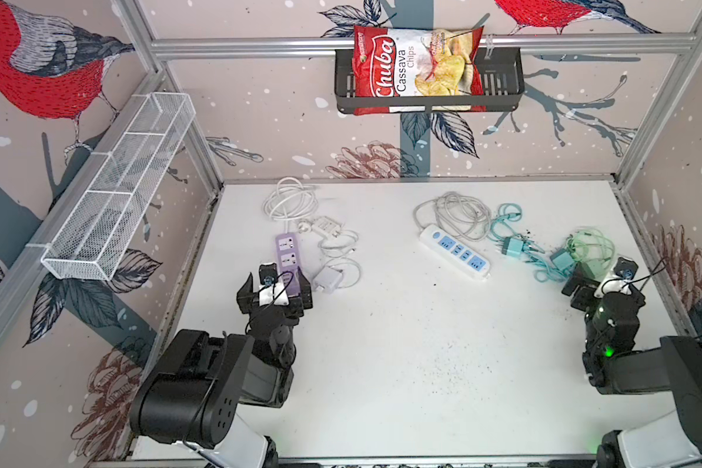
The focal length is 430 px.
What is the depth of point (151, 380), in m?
0.475
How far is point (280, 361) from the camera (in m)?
0.715
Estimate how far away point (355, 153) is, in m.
1.234
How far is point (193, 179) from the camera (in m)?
1.198
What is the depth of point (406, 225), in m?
1.136
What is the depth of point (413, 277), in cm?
103.2
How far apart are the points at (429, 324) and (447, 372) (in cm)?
11.2
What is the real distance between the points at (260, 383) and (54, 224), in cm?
41.0
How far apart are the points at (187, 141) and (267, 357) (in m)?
0.710
